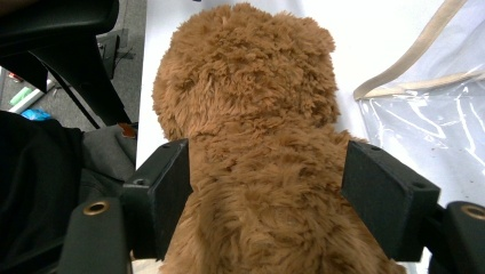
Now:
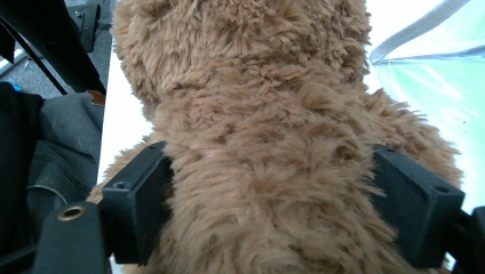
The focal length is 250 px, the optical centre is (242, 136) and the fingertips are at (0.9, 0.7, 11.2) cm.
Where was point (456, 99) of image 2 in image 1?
[426, 130]
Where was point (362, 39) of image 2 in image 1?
[327, 93]
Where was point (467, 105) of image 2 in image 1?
[434, 135]
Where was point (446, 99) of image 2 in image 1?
[417, 130]
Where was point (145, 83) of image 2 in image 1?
[176, 131]
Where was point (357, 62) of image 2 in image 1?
[325, 110]
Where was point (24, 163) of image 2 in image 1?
[75, 190]
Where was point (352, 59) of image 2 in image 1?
[322, 108]
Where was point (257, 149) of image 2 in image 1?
[248, 175]
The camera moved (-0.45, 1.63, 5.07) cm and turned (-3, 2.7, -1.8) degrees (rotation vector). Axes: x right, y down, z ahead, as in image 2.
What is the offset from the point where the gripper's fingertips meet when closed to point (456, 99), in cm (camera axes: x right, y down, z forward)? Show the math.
Match in image 1: (426, 130)
Lens distortion: small
Corrected for the turn = (426, 130) rotated by (3, -2.7, 1.8) degrees = (409, 123)
Parallax in x = 409 - 456 = -47 px
Pixels from centre = 409 - 242 = 167 px
Depth = (focal length * move right - pixels from centre * move ahead) / parallax = (250 * (-0.45) - 167 * 5.07) / (-47) = (-112.5 - 846.69) / (-47) = -959.19 / (-47) = 20.4 cm
Right of the camera: about 17.8 cm
Down from the camera: about -3.1 cm
From the fingertips = (right, down, depth) - fingertips = (17.8, -3.1, 20.4) - (0.9, 0.7, 11.2) = (16.9, -3.8, 9.2) cm
If I closed now, would that point be between the fingertips? no
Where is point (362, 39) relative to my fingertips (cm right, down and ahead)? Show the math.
Match in image 1: (327, 93)
Lens distortion: small
Corrected for the turn = (327, 93) rotated by (3, -2.7, 1.8) degrees = (316, 83)
Parallax in x = 316 - 362 = -46 px
Pixels from centre = 316 - 242 = 74 px
Depth = (focal length * move right - pixels from centre * move ahead) / parallax = (250 * (-0.45) - 74 * 5.07) / (-46) = (-112.5 - 375.18) / (-46) = -487.68 / (-46) = 10.6 cm
Right of the camera = (x - centre x) * depth / focal length = (362 - 242) * 10.6 / 250 = 5.1 cm
Down from the camera = (y - centre y) * depth / focal length = (39 - 136) * 10.6 / 250 = -4.1 cm
From the fingertips = (right, down, depth) - fingertips = (5.1, -4.1, 10.6) - (0.9, 0.7, 11.2) = (4.2, -4.8, -0.6) cm
If I closed now, would that point be between the fingertips? no
